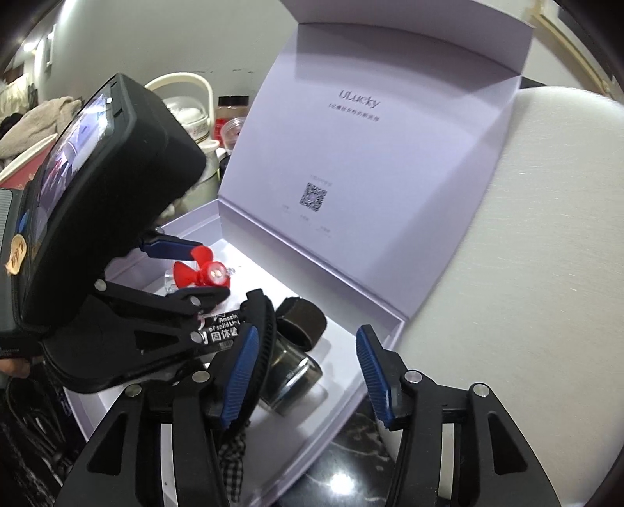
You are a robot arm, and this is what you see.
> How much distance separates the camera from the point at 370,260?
Approx. 172 mm
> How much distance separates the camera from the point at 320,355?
Approx. 196 mm
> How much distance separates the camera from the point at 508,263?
Approx. 87 mm
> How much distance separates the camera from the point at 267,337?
Approx. 148 mm
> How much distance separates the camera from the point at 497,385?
Approx. 76 mm
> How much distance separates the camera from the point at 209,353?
Approx. 167 mm
